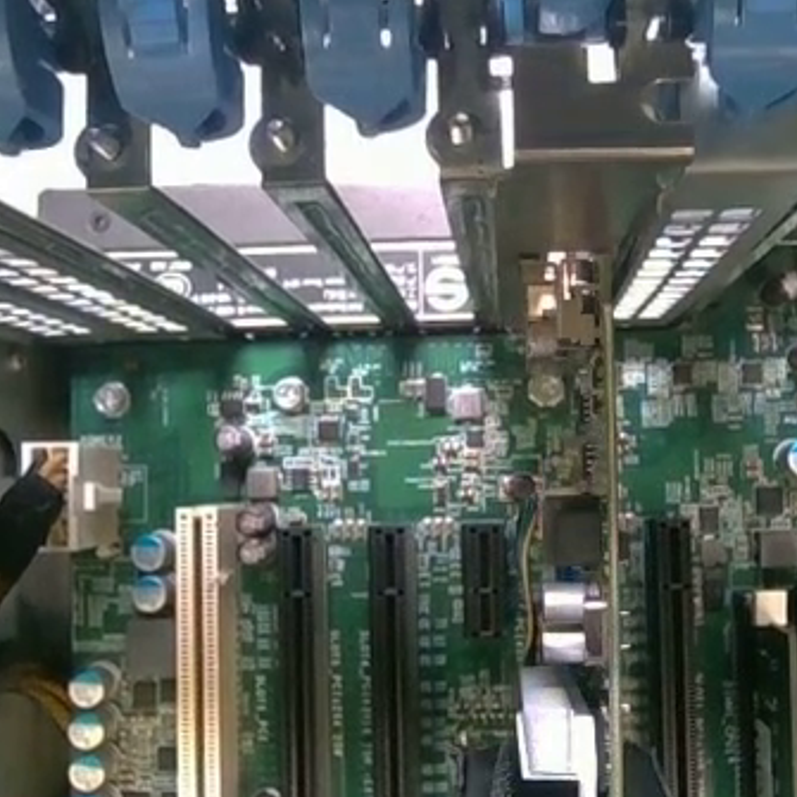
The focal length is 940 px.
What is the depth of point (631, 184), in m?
0.11
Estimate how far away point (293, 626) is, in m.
0.21
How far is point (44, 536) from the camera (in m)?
0.17
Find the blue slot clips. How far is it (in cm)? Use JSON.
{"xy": [355, 22], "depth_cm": 9.1}
